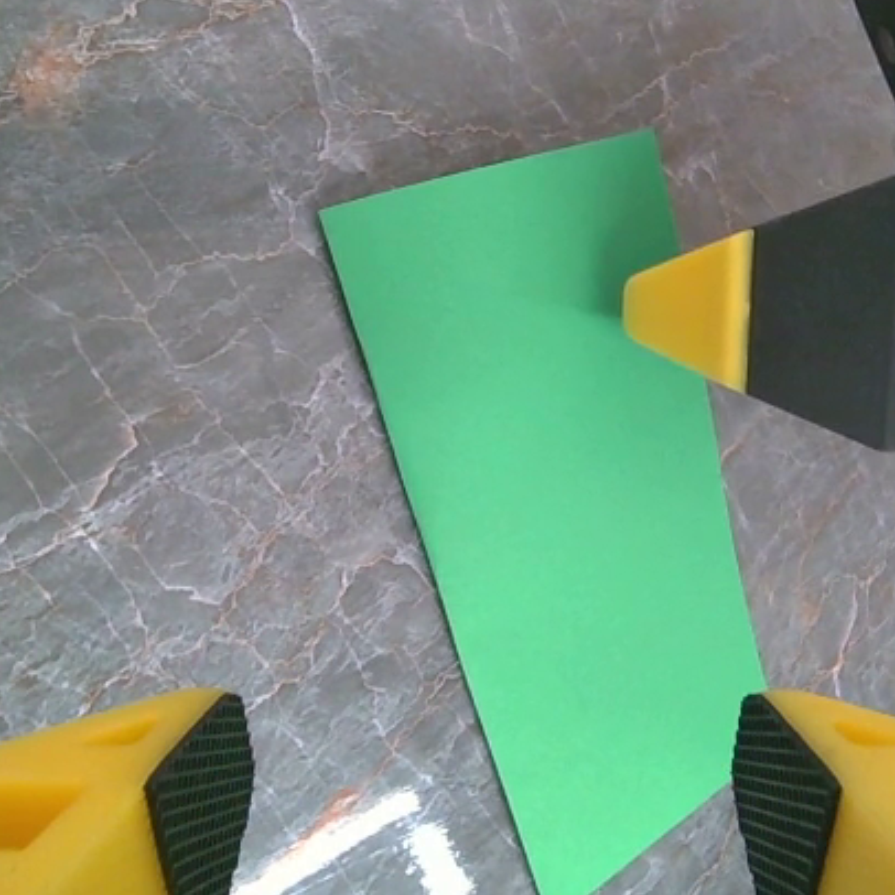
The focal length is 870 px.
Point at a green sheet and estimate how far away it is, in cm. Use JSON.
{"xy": [552, 448], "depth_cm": 24.5}
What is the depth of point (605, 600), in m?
0.251
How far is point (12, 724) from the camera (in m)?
0.157
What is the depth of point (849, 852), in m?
0.067
